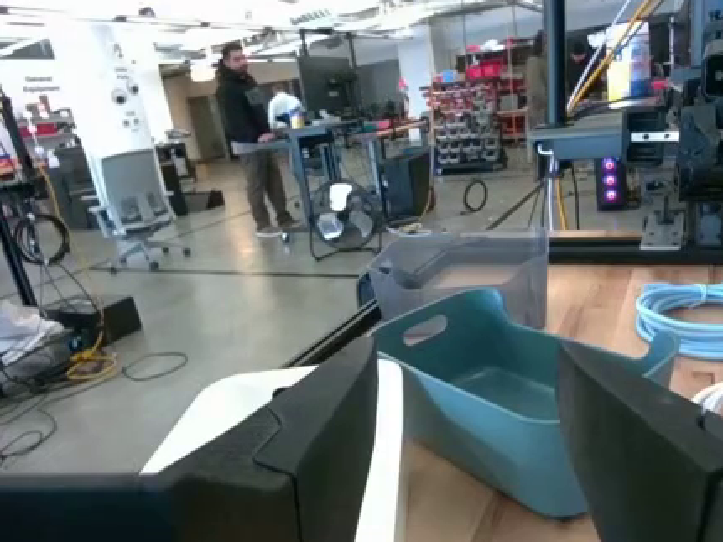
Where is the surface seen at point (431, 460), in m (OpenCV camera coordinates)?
(0.051, 0.136, 0.386)

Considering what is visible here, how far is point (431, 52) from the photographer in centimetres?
476.0

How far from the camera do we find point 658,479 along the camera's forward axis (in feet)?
0.213

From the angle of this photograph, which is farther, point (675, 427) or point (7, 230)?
point (7, 230)

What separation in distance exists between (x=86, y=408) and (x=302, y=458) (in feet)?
8.856

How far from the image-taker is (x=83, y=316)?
10.094ft

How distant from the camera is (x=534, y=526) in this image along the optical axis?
0.309m

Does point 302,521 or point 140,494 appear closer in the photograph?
point 140,494

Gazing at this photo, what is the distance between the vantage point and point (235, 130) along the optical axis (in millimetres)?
4120

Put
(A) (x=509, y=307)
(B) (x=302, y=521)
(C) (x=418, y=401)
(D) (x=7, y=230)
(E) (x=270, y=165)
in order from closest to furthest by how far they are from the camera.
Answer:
(B) (x=302, y=521) → (C) (x=418, y=401) → (A) (x=509, y=307) → (D) (x=7, y=230) → (E) (x=270, y=165)

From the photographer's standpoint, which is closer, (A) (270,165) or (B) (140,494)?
(B) (140,494)

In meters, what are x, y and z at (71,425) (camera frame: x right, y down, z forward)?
(-1.167, 0.626, 2.324)

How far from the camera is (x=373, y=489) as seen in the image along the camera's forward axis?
0.276m

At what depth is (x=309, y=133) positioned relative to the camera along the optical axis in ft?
13.292

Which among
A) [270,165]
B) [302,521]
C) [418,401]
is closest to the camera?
[302,521]

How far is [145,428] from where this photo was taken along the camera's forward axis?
2.146 metres

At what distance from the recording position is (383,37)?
15.844 feet

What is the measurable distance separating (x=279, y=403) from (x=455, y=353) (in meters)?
0.408

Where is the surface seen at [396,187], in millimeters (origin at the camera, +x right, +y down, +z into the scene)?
(278, -635, 4118)

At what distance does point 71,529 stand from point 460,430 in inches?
12.65

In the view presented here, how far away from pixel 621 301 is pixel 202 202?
5306 mm

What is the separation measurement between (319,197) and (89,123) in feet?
6.233

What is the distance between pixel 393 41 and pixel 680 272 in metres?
4.696
